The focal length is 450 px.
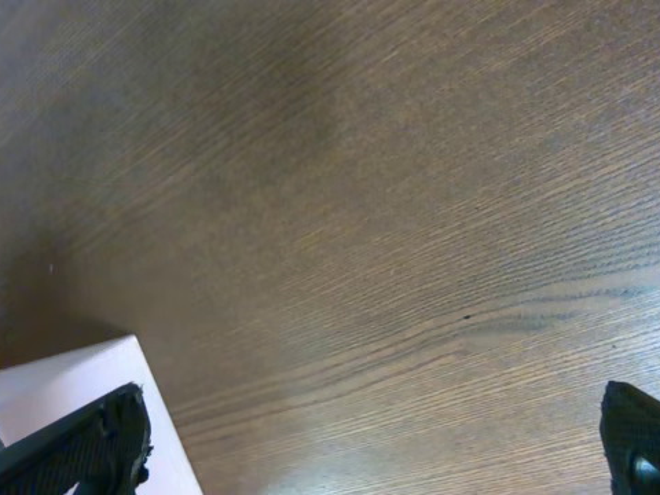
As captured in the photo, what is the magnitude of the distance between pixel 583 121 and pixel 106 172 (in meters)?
0.31

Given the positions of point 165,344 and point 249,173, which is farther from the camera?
point 165,344

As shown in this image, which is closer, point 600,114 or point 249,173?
point 600,114

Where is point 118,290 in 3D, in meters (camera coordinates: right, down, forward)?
(-0.158, 0.033, 0.348)

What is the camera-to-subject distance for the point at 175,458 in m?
0.35

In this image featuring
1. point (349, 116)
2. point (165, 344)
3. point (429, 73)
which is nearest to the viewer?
point (429, 73)

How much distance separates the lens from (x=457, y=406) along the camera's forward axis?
0.872 ft

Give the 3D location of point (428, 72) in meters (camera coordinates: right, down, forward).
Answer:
(0.052, -0.092, 0.231)

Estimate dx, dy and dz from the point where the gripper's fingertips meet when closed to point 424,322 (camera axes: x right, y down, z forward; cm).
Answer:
(4.9, 1.0, 16.7)

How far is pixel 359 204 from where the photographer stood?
261 mm

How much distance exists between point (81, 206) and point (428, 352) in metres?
0.27

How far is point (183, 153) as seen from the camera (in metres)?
0.30

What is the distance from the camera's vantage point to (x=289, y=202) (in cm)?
27.8

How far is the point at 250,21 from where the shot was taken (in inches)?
10.32

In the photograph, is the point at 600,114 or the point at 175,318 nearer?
the point at 600,114

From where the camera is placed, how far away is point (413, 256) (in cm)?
25.6

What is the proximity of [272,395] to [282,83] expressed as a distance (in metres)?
0.21

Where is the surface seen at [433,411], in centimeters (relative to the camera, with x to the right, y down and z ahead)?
(6.5, 10.2, 27.3)

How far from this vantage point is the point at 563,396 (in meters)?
0.24

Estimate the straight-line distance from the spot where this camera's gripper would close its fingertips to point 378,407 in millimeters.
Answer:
206

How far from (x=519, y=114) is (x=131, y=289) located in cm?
29.0

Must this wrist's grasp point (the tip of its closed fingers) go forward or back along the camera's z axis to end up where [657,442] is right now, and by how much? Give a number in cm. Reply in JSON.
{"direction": "back", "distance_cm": 2.2}

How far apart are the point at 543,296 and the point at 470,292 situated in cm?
3.9

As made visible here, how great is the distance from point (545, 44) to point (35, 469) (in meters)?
0.24

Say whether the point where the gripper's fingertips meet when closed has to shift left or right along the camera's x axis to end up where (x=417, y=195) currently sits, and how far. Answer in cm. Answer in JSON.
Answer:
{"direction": "right", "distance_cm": 4.2}

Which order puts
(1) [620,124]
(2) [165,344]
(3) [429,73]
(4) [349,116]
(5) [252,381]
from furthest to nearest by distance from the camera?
(2) [165,344]
(5) [252,381]
(4) [349,116]
(3) [429,73]
(1) [620,124]

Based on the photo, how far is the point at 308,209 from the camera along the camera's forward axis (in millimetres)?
274
